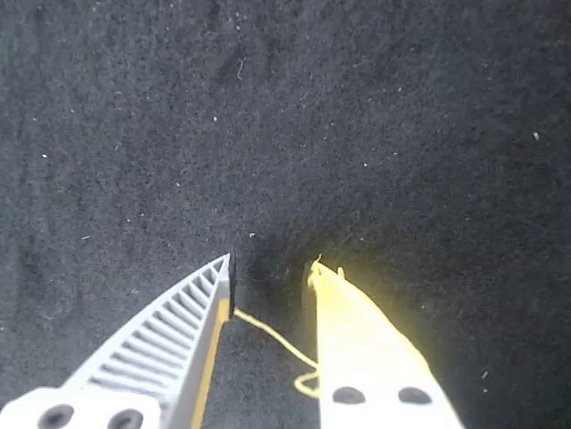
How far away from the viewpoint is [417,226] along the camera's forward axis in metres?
0.12

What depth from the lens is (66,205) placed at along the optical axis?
142 mm

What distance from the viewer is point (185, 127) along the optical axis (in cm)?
13.4

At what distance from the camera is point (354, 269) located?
0.422 feet

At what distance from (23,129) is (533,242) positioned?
17.0cm

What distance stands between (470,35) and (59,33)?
0.13 meters

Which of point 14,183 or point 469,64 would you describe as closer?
point 469,64

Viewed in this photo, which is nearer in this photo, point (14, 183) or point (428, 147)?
point (428, 147)

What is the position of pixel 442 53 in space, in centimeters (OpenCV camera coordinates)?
(4.9, -4.6, 12.1)

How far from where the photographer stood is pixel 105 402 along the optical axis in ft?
0.24

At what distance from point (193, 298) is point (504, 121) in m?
0.10

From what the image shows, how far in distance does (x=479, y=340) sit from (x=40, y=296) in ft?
0.49

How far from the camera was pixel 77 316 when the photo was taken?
0.14 m

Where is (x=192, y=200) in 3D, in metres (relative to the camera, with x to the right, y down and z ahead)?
(-0.027, -0.003, 0.135)

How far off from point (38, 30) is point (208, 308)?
11.5cm

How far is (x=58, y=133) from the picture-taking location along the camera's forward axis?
5.56 inches

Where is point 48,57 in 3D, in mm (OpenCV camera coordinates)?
(-78, -52, 140)

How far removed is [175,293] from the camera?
0.11 meters

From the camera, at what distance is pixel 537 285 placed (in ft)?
0.40

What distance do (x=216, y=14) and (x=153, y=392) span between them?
11.0 centimetres

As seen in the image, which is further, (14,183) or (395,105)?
(14,183)
